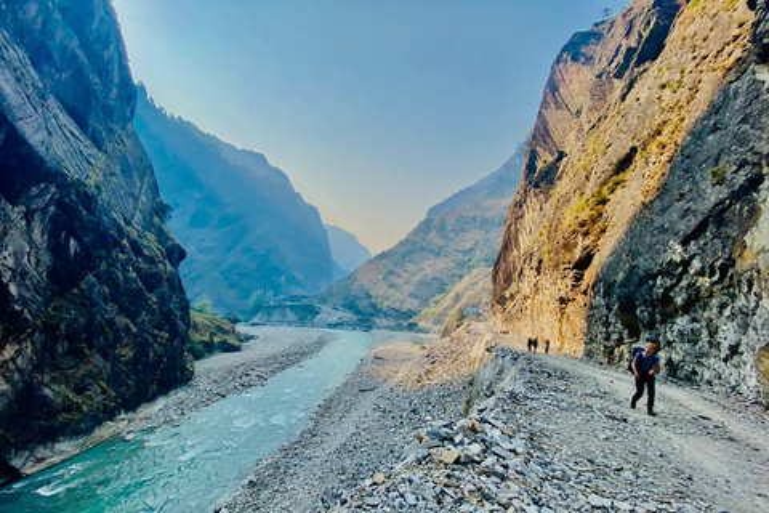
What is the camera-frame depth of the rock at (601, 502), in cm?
471.5
